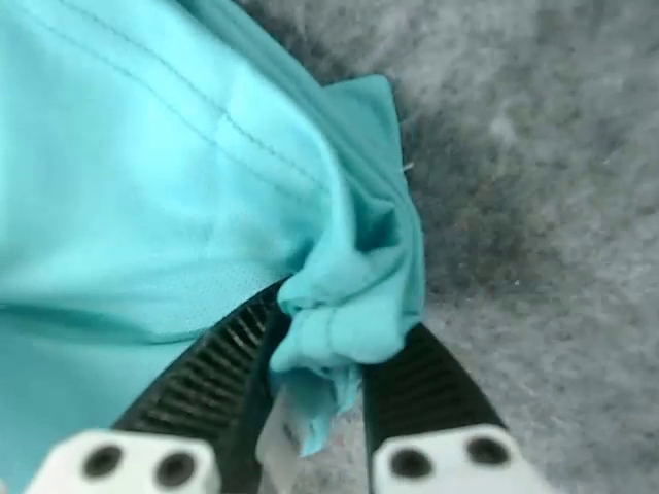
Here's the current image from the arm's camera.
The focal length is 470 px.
* **the point at (599, 261) depth:** 102mm
* **relative depth the point at (114, 199) wrt the point at (272, 22):** 23mm
* **farther from viewpoint the point at (135, 436) vs the point at (396, 188):** the point at (396, 188)
* **the point at (396, 188) ↔ the point at (599, 261) distance:** 47mm
* **distance from the point at (370, 277) to the point at (135, 436):** 57mm
